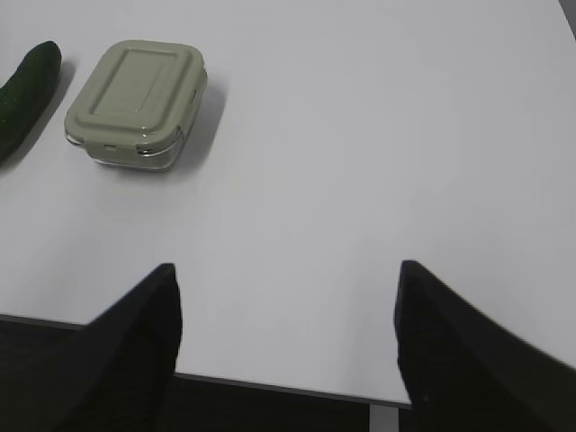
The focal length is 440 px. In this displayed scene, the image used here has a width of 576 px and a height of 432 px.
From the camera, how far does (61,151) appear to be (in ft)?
1.434

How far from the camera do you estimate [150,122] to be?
0.374 meters

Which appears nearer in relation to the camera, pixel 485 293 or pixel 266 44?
pixel 485 293

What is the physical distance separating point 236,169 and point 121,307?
342 millimetres

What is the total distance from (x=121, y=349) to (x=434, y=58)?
53.6cm

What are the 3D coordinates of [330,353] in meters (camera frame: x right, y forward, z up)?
(0.030, 0.331, -0.115)

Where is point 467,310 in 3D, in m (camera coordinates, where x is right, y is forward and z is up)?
(0.037, 0.092, -0.023)

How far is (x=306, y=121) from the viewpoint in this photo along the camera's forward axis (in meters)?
0.469

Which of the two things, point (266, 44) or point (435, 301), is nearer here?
point (435, 301)

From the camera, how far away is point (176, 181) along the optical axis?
1.376 feet

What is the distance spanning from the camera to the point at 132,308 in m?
0.091

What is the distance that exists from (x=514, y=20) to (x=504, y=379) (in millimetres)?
635

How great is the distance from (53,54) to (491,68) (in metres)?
0.495

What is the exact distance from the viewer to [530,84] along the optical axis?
20.13 inches

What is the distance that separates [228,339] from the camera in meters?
0.335

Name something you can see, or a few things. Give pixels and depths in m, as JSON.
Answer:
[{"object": "lunch box", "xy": [137, 91], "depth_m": 0.399}]

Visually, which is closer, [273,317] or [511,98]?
[273,317]

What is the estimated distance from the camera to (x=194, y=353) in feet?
1.079
